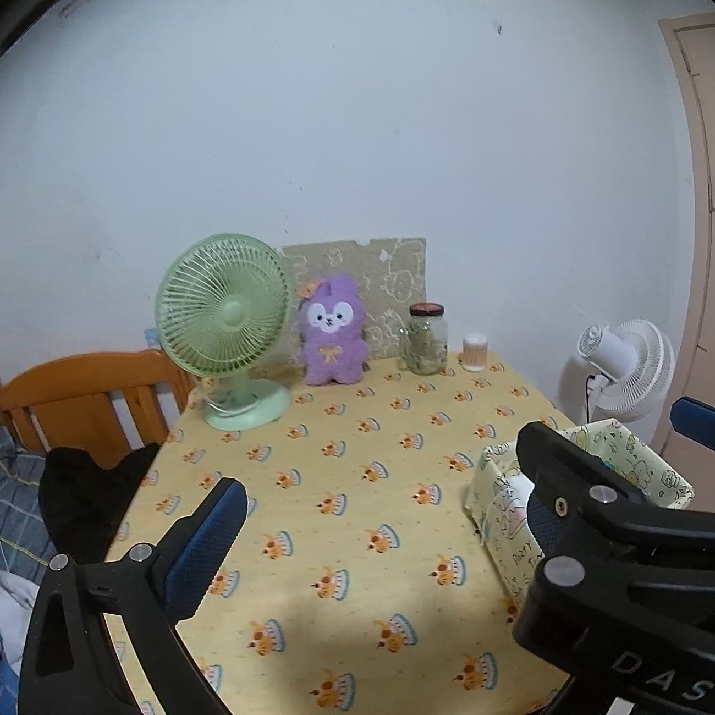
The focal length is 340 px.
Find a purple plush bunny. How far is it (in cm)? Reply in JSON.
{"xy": [333, 314], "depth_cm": 66.3}
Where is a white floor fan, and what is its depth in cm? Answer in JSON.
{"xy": [633, 358], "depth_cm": 70.4}
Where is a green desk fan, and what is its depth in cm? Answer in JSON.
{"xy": [223, 296], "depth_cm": 42.2}
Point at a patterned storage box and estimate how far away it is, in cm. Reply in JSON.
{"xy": [492, 505], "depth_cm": 29.3}
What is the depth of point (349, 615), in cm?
25.9
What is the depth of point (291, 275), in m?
0.69
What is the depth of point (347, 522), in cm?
36.9
